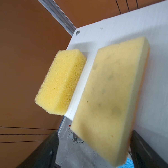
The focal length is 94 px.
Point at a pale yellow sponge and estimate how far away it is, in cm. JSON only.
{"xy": [109, 99], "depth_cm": 10.3}
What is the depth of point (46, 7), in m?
0.506
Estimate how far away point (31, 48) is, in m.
0.489
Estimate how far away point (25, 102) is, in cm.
51.2
